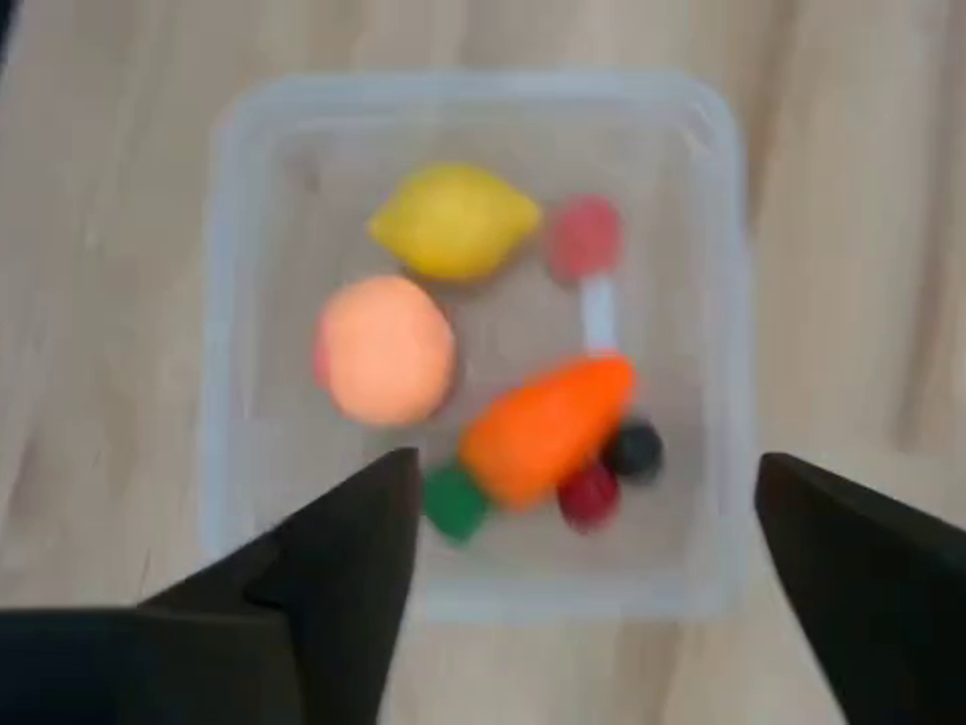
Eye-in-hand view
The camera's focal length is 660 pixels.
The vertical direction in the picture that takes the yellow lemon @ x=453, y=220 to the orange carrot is down.
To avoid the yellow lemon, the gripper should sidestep right.
